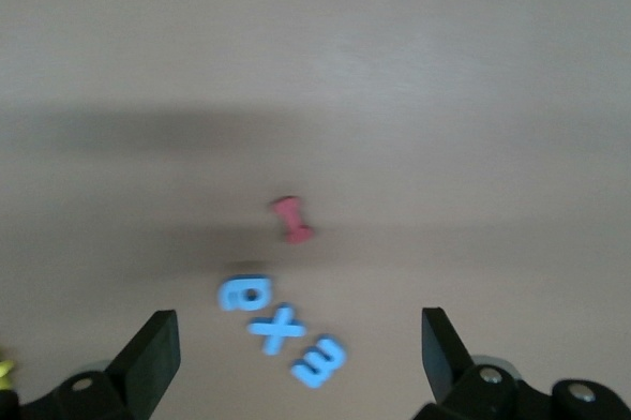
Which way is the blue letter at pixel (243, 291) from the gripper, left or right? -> left
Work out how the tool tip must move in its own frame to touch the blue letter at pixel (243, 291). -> 48 mm left, 45 mm down, 125 mm forward.
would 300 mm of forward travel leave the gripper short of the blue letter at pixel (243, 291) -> No.
